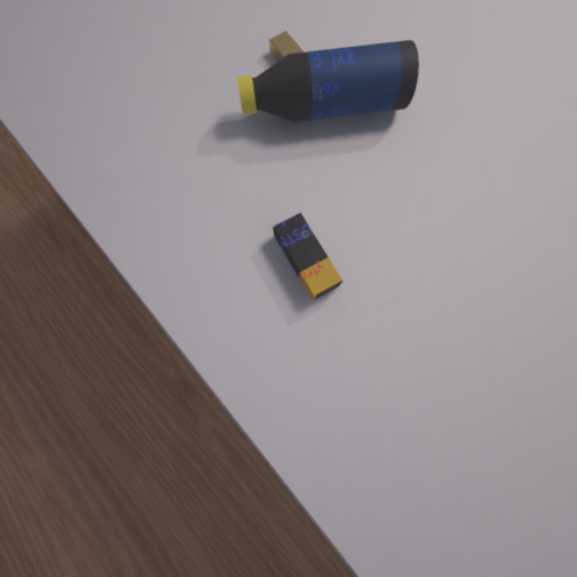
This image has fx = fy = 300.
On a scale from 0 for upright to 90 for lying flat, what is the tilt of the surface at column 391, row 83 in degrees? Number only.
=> 35
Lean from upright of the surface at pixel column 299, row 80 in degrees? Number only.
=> 57
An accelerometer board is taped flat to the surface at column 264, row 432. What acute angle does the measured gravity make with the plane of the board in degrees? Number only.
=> 90
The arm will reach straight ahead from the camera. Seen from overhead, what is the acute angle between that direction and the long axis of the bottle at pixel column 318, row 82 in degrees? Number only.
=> 83
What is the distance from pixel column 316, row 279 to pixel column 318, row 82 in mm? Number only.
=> 169
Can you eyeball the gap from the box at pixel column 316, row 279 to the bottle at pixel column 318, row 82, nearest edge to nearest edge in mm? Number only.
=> 94
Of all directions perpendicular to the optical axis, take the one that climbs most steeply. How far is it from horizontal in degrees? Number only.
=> 13
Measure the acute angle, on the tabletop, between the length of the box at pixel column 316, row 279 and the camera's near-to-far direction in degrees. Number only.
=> 28
